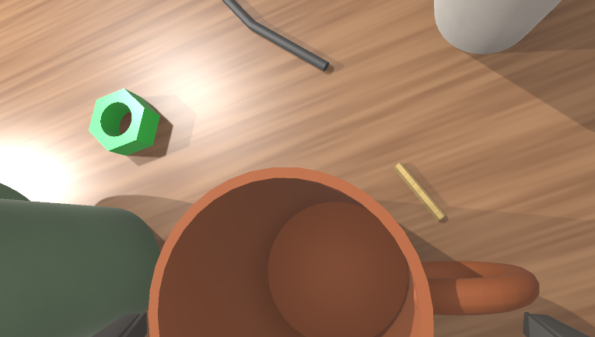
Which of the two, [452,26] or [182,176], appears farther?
[182,176]

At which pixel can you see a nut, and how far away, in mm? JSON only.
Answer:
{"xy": [113, 117], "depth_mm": 251}

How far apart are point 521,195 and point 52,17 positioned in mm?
305

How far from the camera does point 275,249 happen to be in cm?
22.2

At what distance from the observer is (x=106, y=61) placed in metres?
0.267

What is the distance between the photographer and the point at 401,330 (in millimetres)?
160

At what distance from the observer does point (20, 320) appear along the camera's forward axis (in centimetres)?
15.0

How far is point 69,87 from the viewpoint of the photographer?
0.888ft

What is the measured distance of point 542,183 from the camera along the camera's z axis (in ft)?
0.661

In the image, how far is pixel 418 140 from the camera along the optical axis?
217 millimetres

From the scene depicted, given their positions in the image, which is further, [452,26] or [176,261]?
[452,26]

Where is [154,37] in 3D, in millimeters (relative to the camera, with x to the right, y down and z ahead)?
(-89, -81, 261)

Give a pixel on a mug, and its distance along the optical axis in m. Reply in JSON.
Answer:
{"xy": [309, 275], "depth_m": 0.216}

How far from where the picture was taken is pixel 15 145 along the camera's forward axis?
27.4 centimetres

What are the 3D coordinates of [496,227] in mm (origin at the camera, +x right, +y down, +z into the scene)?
(96, 29, 203)

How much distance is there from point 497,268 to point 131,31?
243mm

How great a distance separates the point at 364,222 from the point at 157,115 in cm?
13.6

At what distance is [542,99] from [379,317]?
0.438 ft

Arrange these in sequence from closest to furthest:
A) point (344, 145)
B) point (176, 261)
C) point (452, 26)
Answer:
point (176, 261), point (452, 26), point (344, 145)
